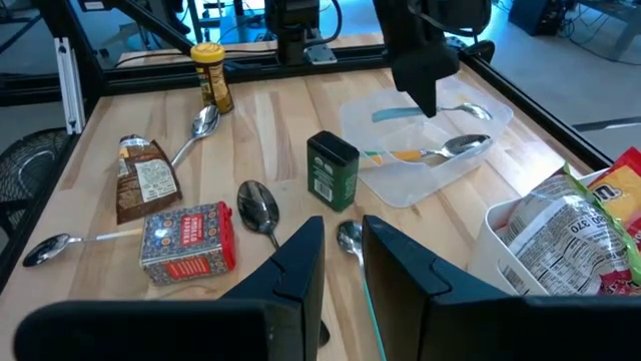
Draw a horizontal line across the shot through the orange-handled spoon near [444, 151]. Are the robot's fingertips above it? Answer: no
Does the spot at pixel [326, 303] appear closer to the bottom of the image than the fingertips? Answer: yes
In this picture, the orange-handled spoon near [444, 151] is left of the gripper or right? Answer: right
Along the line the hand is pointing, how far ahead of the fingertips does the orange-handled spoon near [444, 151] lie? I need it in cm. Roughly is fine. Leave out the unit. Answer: 34
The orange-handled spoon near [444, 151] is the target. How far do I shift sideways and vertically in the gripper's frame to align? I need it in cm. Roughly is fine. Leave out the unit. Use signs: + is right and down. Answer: [16, 7]
